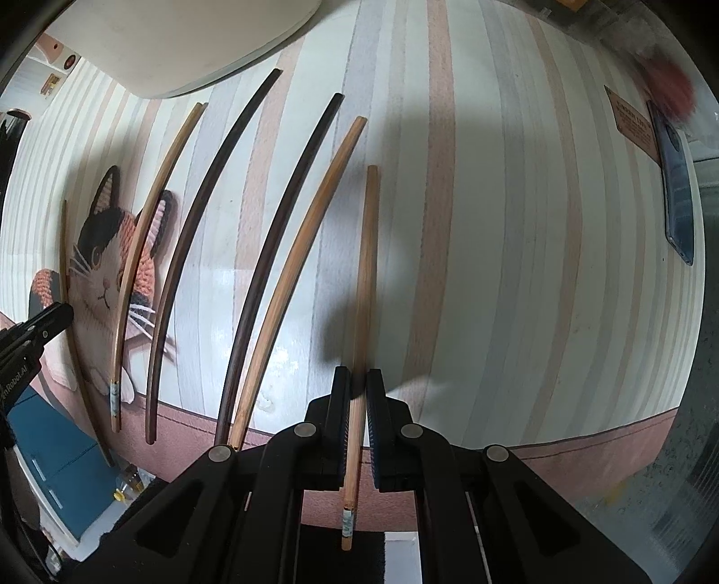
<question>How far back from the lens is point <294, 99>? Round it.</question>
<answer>~4 in</answer>
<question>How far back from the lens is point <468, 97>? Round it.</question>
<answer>~4 in</answer>
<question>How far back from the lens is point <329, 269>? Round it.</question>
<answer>~5 in</answer>
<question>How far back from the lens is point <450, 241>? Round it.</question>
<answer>~5 in</answer>
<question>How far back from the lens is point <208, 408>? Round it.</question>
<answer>~5 in</answer>
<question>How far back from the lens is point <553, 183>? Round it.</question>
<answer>~5 in</answer>
